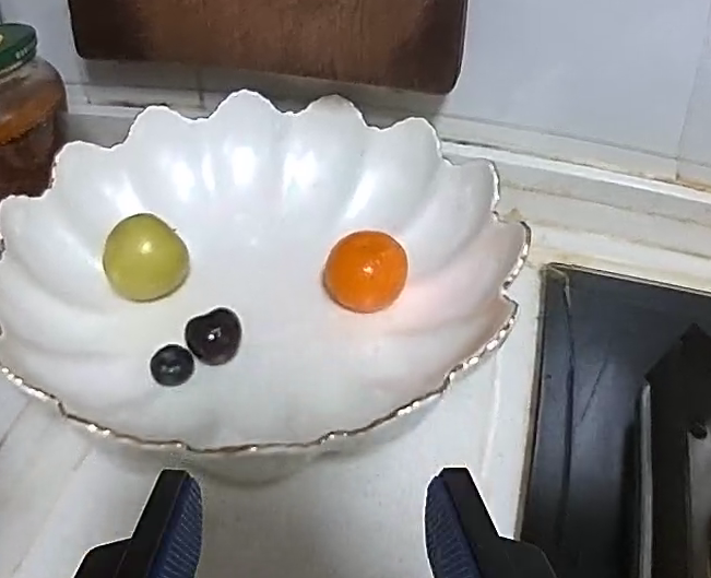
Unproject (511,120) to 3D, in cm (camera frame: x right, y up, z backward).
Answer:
(10.2, 10.9, -42.2)

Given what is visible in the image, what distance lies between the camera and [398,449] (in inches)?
12.24

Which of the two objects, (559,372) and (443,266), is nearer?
(559,372)

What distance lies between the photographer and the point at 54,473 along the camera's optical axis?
0.293m

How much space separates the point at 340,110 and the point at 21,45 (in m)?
0.205

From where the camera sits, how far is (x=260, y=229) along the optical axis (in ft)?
1.386

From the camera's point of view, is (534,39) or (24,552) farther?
(534,39)

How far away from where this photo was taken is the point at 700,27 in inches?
13.56

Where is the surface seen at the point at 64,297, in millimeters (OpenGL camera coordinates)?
(-161, -4, -351)

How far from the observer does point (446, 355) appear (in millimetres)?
322

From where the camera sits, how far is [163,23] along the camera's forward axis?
0.398 metres

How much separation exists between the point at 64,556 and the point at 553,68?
38.0 cm

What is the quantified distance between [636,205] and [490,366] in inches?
6.49

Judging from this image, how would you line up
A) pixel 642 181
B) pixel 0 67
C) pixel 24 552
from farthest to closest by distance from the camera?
pixel 642 181 → pixel 0 67 → pixel 24 552

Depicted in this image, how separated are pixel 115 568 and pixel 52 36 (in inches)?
19.13

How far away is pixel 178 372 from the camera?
0.322 m

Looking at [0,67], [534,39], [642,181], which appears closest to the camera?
[0,67]

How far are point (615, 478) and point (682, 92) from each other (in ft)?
0.788

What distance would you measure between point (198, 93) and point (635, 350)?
34.1 centimetres

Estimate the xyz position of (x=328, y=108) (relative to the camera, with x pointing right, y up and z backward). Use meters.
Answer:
(-0.017, 0.118, -0.430)

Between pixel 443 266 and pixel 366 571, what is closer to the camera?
pixel 366 571

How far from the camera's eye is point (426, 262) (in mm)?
386

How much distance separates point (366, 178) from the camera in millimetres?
427
